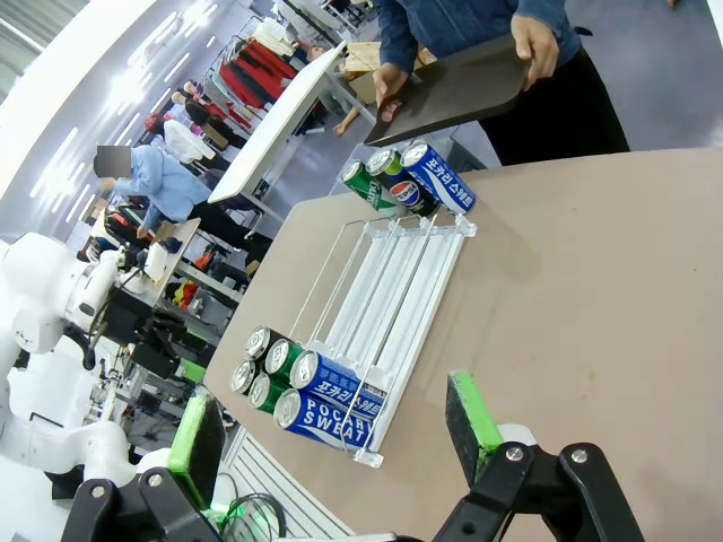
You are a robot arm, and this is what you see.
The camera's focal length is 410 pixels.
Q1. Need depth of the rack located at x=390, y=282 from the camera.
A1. approximately 681 mm

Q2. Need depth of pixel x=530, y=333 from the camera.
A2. approximately 454 mm

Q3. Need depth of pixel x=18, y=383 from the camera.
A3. approximately 1978 mm

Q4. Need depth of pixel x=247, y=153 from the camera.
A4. approximately 2287 mm

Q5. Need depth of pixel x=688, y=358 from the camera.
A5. approximately 300 mm

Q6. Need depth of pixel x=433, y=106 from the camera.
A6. approximately 775 mm

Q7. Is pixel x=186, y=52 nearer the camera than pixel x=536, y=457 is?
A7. nope

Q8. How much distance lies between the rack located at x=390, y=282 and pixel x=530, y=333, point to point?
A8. approximately 278 mm

